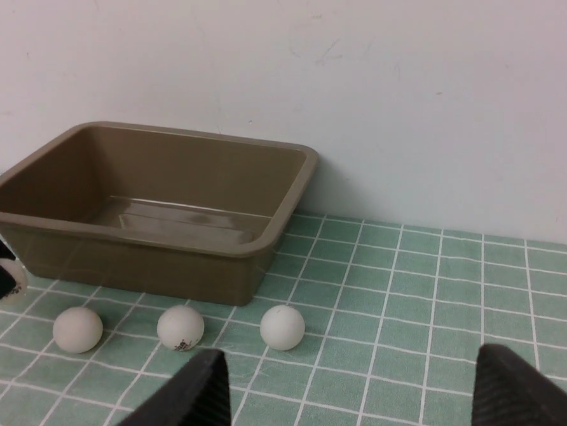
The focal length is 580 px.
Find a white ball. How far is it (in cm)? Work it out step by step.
Pixel: (283, 320)
Endpoints: (266, 343), (298, 311)
Size in the image = √((298 − 266)² + (343 − 311)²) = 45 px
True size ≈ 4.0 cm
Depth = focal length × true size ÷ size in the image = 580 × 4.0 ÷ 45 = 51.6 cm
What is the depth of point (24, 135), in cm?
75.0
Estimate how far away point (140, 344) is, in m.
0.53
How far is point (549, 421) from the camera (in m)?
0.09
